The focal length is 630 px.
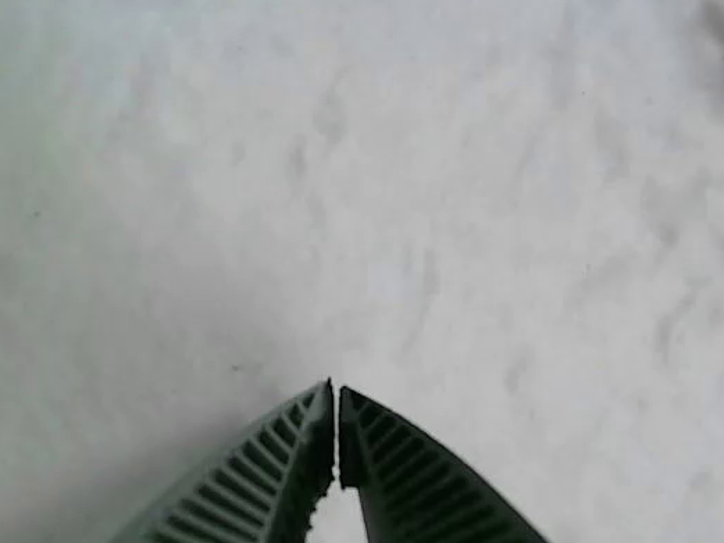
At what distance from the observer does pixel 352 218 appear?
150 mm

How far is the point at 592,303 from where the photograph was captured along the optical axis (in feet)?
0.492

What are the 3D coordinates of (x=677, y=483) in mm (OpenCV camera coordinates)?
(73, 49, 143)

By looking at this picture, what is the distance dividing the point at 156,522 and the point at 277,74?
10.8 centimetres

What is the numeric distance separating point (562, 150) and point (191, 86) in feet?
0.303

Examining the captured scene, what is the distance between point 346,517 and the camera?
0.449 feet

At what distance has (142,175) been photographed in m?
0.148

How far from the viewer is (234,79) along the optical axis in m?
0.155

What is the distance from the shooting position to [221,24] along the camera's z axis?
15.7cm

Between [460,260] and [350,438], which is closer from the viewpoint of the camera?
[350,438]

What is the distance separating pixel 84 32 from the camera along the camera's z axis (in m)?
0.155

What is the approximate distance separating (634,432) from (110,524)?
0.118 metres

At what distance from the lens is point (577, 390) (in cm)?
14.6

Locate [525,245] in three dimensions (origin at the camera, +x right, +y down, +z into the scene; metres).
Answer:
(0.040, -0.006, 0.151)

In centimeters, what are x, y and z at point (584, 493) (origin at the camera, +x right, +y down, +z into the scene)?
(5.0, 5.0, 14.1)

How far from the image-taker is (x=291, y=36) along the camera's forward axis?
0.518 ft

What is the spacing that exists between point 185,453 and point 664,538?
0.358ft

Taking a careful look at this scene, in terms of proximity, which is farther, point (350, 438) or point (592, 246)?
point (592, 246)
